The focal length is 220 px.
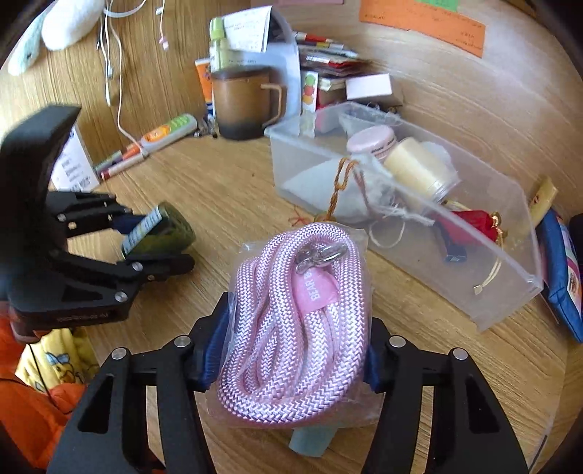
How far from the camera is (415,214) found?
0.134 metres

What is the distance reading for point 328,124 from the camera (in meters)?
0.246

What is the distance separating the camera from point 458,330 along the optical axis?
0.454 ft

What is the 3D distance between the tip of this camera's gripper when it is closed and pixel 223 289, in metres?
0.064

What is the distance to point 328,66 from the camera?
24.0 cm

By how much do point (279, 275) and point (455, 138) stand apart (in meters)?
0.362

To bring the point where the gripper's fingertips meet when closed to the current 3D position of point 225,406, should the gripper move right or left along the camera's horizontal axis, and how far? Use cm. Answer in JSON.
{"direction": "left", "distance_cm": 2.6}

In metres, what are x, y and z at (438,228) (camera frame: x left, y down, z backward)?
(-0.101, -0.009, -0.126)

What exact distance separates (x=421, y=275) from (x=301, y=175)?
0.135 metres

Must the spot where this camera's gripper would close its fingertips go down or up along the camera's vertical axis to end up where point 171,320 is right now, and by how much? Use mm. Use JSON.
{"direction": "down", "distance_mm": 23}

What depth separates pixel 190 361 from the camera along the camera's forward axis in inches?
2.73

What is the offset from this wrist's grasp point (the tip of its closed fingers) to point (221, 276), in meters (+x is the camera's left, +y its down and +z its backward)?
(0.055, -0.009, -0.047)

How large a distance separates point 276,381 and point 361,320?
0.138 feet

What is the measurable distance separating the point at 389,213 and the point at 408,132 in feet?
0.512

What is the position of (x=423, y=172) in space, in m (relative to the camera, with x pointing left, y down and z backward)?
(-0.122, -0.063, -0.169)

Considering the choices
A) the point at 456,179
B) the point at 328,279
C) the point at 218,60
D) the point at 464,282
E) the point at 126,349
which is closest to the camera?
the point at 126,349

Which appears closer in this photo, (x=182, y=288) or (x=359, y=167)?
(x=359, y=167)

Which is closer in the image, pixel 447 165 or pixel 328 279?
pixel 328 279

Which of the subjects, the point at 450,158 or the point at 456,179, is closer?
the point at 456,179

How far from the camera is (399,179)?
187mm

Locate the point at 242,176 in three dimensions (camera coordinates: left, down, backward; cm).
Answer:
(5.6, -8.1, -26.5)

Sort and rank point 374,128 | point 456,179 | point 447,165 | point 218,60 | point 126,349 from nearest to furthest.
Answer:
point 126,349 → point 456,179 → point 447,165 → point 374,128 → point 218,60

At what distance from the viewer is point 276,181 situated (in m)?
0.225

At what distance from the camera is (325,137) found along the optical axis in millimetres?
255

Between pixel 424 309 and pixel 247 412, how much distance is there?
0.508 feet

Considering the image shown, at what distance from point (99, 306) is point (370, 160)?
0.241 m

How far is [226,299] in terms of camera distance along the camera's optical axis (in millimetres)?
107
